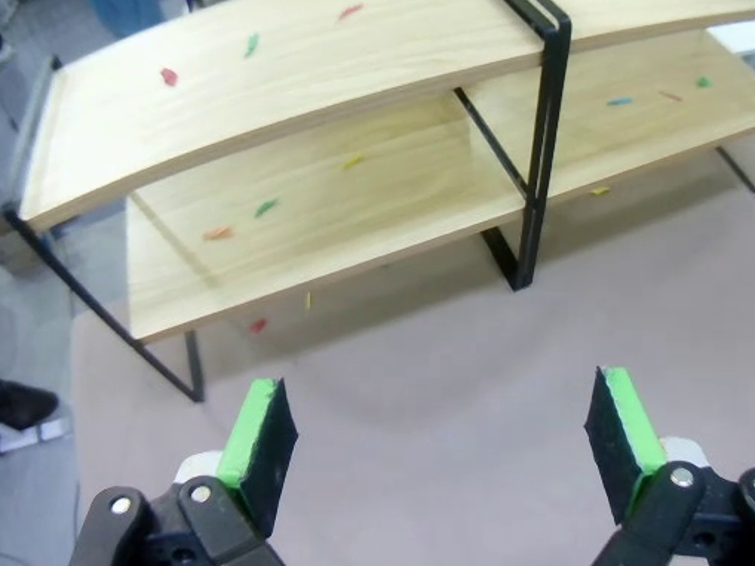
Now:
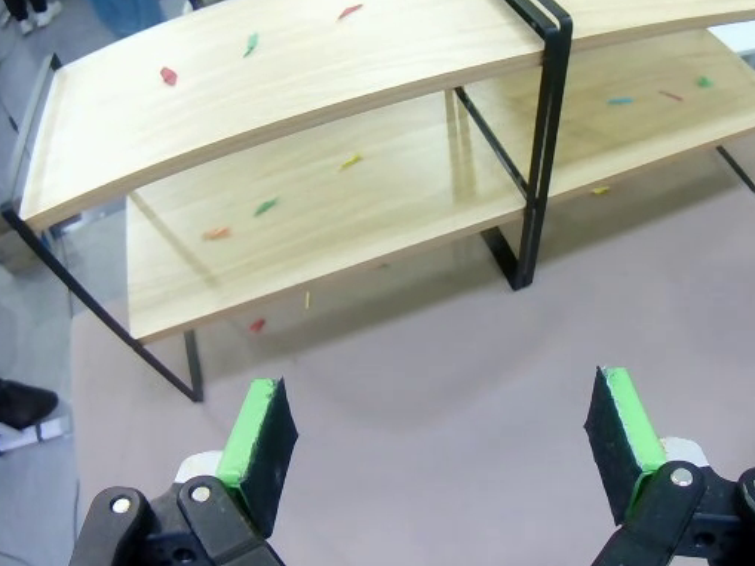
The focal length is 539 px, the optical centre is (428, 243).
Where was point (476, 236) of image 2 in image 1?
[477, 236]
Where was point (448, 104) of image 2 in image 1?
[448, 105]
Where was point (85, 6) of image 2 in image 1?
[85, 7]
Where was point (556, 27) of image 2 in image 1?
[556, 28]
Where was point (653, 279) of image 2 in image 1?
[653, 279]
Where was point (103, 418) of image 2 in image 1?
[103, 418]
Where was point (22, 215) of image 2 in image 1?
[23, 215]
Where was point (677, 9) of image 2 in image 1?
[676, 10]
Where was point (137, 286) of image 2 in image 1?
[138, 286]
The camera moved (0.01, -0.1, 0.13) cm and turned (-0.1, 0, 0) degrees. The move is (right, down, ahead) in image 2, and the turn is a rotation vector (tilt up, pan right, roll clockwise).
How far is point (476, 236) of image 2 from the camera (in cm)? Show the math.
Same point in image 1: (477, 236)
Lens distortion: small
With the camera's turn undone = (477, 236) rotated by (0.1, 0, 0) degrees = (477, 235)
Shift in x = 477 - 476 = 1 px, too small to triangulate
Depth by eye ≈ 68.5 cm
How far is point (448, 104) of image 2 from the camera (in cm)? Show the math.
Same point in image 1: (448, 105)
Lens distortion: small
With the camera's turn undone = (448, 105) rotated by (0.1, 0, 0) degrees = (448, 104)
Shift in x = 448 - 448 = 0 px, too small to triangulate
Depth by eye ≈ 60.0 cm
